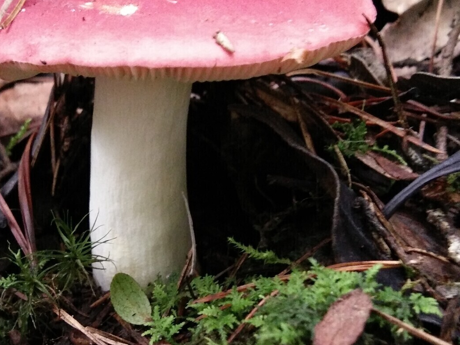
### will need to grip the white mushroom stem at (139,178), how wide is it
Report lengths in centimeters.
2.0 cm

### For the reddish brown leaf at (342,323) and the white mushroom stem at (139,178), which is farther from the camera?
The white mushroom stem

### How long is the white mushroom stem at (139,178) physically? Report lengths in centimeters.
4.4 cm

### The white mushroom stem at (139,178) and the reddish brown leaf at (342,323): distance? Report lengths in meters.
0.065 m

